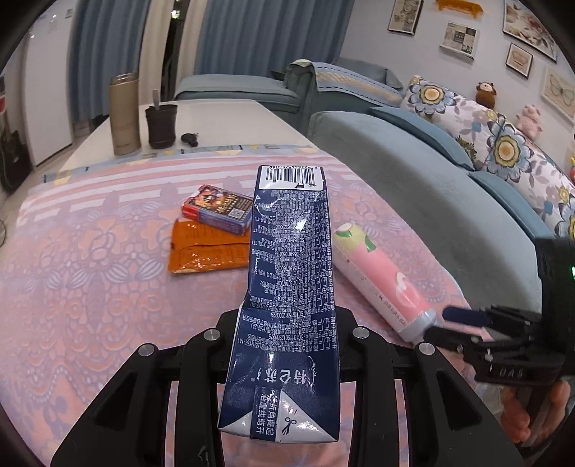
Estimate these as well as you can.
**What's the depth to the orange packet at (208, 251) in centimetres?**
22.4 cm

**How far away from the viewer does the flattened dark blue carton at (291, 259) sit in centimetres?**
8.8 cm

**How far into the scene is the small printed box at (219, 208), counting from the camera in centimetres?**
26.2 cm

**Pixel (216, 225) closer than 56 cm to the lens?**
yes

**does pixel (161, 163) sit further than 60 cm away from the lens**
no

**Depth reading at the grey-blue sofa at (413, 172) in centimetres?**
61.5 cm

**So how far away from us is pixel (242, 61) in this picture in centimetres?**
157.2 cm

